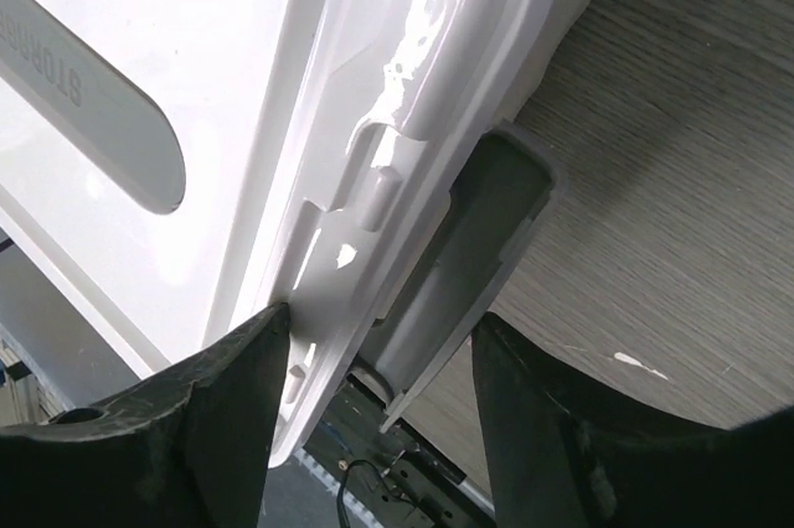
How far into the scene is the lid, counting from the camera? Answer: I'd say 0.13 m.
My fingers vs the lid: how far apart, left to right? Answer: From here, 0.04 m to the left.
